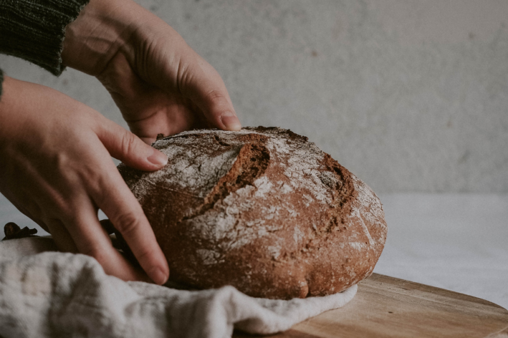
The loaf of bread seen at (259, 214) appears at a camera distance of 45.5 cm.
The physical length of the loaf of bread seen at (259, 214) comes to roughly 19.0 cm.
